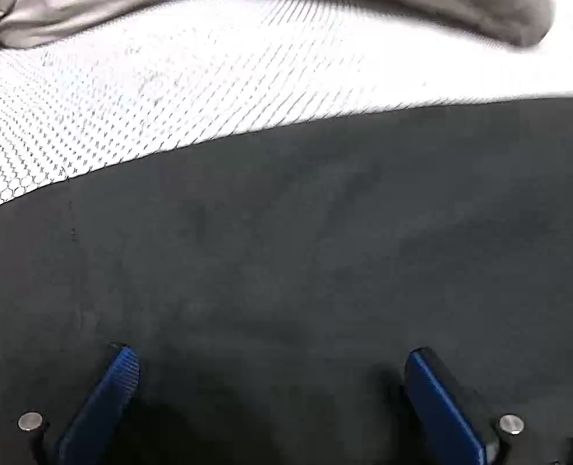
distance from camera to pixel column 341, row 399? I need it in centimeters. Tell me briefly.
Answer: Around 12.4 cm.
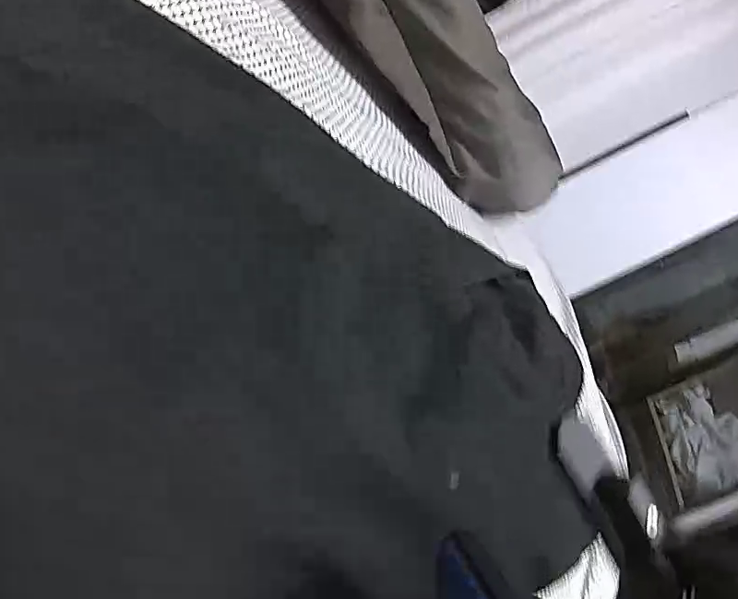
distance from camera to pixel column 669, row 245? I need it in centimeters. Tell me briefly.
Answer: Around 201.4 cm.
